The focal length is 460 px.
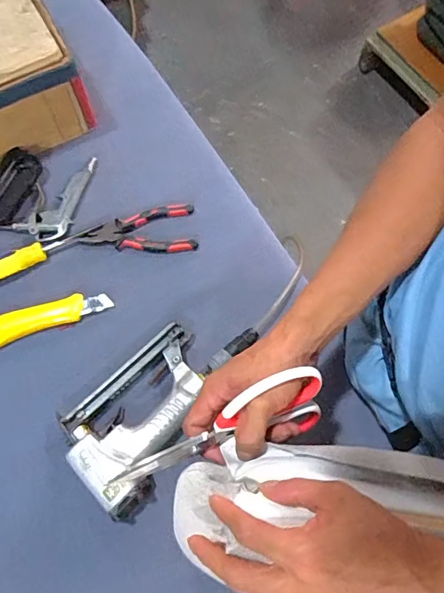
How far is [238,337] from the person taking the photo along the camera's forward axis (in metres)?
0.55

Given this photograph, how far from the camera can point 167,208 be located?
62.8 cm

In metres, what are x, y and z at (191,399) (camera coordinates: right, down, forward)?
(-0.035, 0.117, 0.523)

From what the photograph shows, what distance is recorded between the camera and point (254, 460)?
37.1 centimetres

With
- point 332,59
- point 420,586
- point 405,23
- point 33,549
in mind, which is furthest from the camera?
point 332,59

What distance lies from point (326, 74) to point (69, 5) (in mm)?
1178

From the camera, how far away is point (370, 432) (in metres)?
0.54

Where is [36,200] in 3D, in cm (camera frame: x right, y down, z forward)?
(-25.4, -13.1, 63.0)

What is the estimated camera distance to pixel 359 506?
306 millimetres

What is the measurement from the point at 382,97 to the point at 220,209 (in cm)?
115.0

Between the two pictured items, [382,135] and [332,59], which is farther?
[332,59]

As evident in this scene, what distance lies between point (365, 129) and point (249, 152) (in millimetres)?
401

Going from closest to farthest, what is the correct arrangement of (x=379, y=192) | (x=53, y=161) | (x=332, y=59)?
1. (x=379, y=192)
2. (x=53, y=161)
3. (x=332, y=59)

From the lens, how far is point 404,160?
37.1 cm

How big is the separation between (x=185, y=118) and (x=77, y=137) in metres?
0.16

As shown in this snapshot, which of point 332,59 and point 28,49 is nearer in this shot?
point 28,49

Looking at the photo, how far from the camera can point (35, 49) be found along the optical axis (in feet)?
1.84

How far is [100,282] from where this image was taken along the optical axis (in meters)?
0.59

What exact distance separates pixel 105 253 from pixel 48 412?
21.0 cm

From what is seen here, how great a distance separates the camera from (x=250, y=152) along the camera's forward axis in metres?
1.50

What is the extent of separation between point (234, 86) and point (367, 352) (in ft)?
4.94

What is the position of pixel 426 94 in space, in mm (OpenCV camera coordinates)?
(670, -662, 1507)

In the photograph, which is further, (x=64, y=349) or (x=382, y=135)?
(x=382, y=135)
